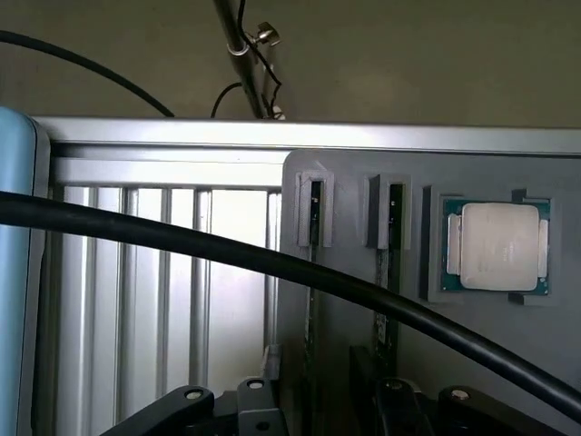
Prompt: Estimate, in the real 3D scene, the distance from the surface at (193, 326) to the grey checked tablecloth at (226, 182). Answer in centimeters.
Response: There isn't a grey checked tablecloth in this view.

Prompt: Quick one: depth of the ram at (315, 213)? Answer in centimeters.
Response: 16.6 centimetres.

